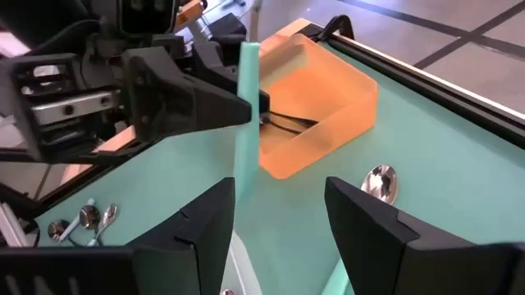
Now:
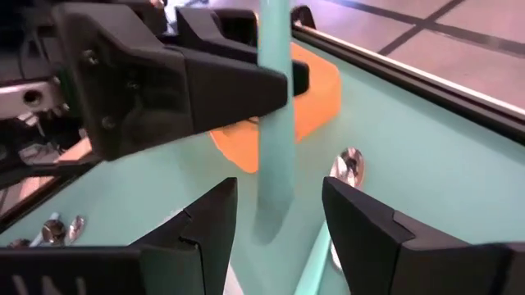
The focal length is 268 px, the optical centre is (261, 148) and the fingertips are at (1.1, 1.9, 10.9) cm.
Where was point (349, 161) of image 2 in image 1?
[383, 179]
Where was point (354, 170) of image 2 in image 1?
[387, 188]
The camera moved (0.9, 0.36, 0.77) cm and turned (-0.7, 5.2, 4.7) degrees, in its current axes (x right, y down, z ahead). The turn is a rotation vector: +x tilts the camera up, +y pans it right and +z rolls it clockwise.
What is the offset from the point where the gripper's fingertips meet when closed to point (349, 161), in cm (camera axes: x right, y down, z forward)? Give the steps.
In image 1: (383, 179)
Lens distortion: small
Without the rotation = (383, 179) rotated by (0.7, -5.2, -4.7) degrees = (357, 166)
Disparity in x = 357 - 349 = 8 px, too small to triangulate
Depth ≈ 30.5 cm
Right of the camera ≈ 10.2 cm
Down from the camera ≈ 1.6 cm
From the fingertips = (right, down, depth) - fingertips = (10.2, 1.6, 30.5) - (1.1, 1.9, 10.9) = (9.1, -0.3, 19.6) cm
If I closed now, would that point be between the fingertips? no
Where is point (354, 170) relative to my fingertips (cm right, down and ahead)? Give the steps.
In image 1: (387, 188)
Lens distortion: small
Without the rotation = (387, 188) rotated by (0.7, -5.2, -4.7) degrees = (361, 174)
Disparity in x = 361 - 354 = 7 px, too small to triangulate
Depth ≈ 30.0 cm
Right of the camera ≈ 10.6 cm
Down from the camera ≈ 2.5 cm
From the fingertips = (right, down, depth) - fingertips = (10.6, 2.5, 30.0) - (1.1, 1.9, 10.9) = (9.5, 0.6, 19.1) cm
If I closed now, would that point be between the fingertips? no
